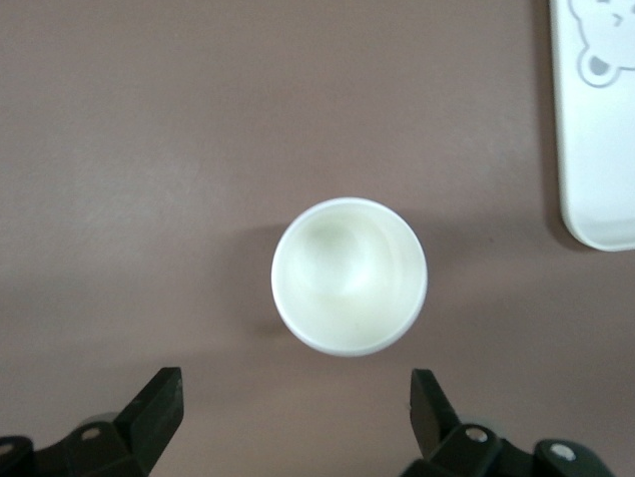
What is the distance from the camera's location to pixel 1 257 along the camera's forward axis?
25.9 cm

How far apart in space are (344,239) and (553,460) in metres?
0.189

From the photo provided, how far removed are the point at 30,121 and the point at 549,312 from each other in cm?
38.6

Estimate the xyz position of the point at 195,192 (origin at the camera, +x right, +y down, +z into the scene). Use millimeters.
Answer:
(-83, -31, 265)

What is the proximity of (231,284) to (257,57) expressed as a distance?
0.155m

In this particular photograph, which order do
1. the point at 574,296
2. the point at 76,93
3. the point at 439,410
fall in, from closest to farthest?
the point at 439,410
the point at 76,93
the point at 574,296

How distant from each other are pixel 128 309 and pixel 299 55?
209 mm

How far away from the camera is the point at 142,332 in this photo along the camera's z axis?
0.877ft

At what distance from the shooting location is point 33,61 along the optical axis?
254 millimetres

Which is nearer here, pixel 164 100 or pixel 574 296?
pixel 164 100

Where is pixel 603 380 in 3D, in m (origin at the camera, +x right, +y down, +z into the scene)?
(0.218, 0.108, 0.290)

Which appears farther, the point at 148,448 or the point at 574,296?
the point at 574,296

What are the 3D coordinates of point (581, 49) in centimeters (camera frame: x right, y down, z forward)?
(18.8, -13.4, 27.4)

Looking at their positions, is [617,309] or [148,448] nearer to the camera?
[148,448]

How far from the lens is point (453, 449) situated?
0.327 ft

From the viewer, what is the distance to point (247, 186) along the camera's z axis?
10.50 inches

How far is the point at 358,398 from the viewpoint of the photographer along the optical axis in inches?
11.00

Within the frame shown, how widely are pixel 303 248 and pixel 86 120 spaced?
16.8 cm

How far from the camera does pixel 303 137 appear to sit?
0.878 ft

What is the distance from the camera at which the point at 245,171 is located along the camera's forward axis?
266 millimetres

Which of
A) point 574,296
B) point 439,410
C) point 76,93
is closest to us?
point 439,410

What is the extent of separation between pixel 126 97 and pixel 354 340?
0.706 feet

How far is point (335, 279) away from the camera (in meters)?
0.271
